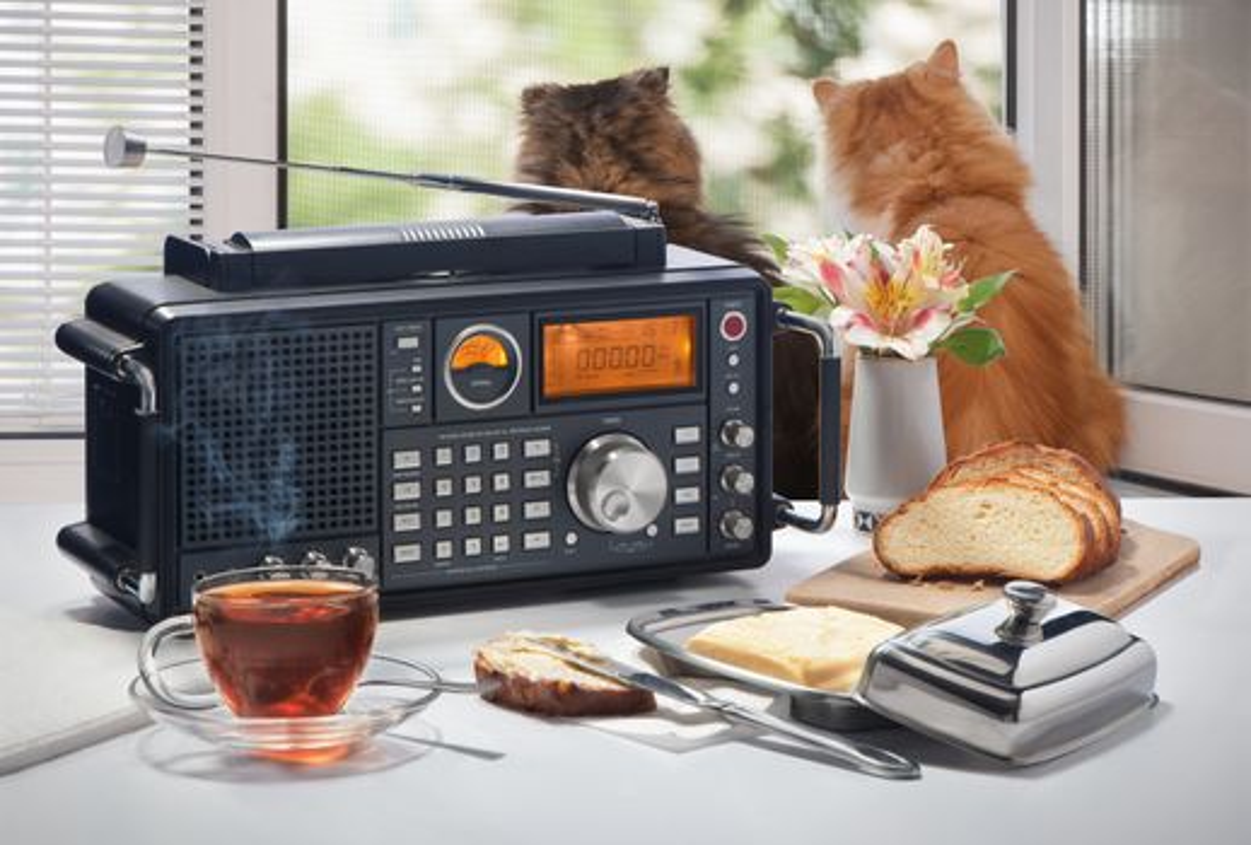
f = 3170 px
Could you estimate how far the glass saucer is from the camera? I need it in metres.
1.47 meters.

Could you estimate how far the cup of tea is from the camera? I need it in metres.
1.48 meters.

Could you estimate how far the butter knife is from the camera? I need it in metres.
1.51 meters.

Could you estimate how far the metal tray is from the camera? I need it in metres.
1.59 meters.

Could you estimate how far pixel (x=1189, y=640) is from the camera? I need it in metres.
1.71 meters.

Could you estimate how far the loaf of bread near (x=1005, y=520) is from the camera? I need it in metres.
1.81 meters.

Does pixel (x=240, y=310) lie beyond 1.1 meters of the camera? Yes or no?
Yes.

How far is it from the glass saucer near (x=303, y=732) over to the loaf of bread near (x=1005, y=520)? I need it in metres.
0.51 meters.

